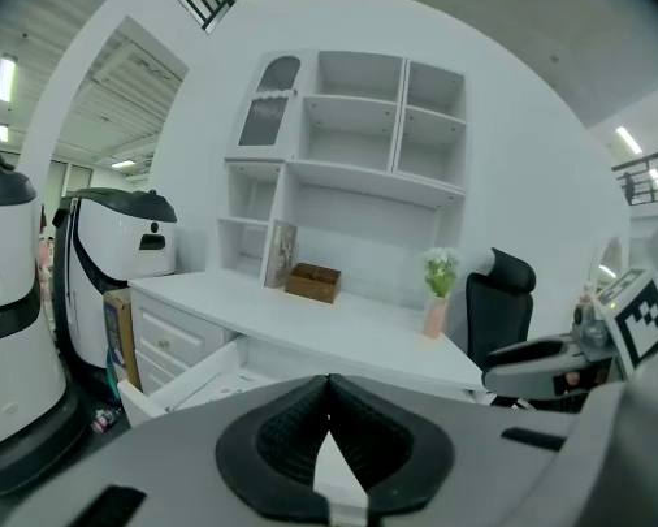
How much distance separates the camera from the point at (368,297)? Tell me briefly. Close to 924 millimetres.
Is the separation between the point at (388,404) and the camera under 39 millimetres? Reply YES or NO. NO
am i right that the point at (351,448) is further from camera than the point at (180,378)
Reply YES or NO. NO
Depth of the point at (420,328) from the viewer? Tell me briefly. Maybe 623 millimetres.
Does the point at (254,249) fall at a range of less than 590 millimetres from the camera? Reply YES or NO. NO
